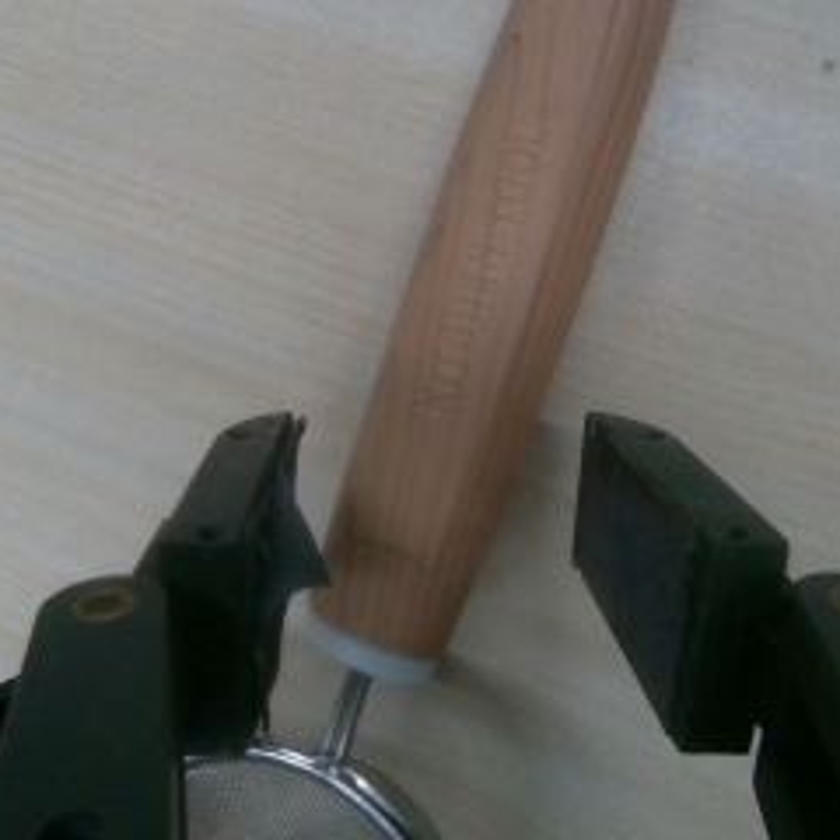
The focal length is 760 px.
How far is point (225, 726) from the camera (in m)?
0.074
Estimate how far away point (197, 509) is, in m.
0.077
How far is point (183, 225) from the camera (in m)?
0.127
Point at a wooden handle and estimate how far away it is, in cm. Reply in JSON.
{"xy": [505, 299], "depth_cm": 10.8}
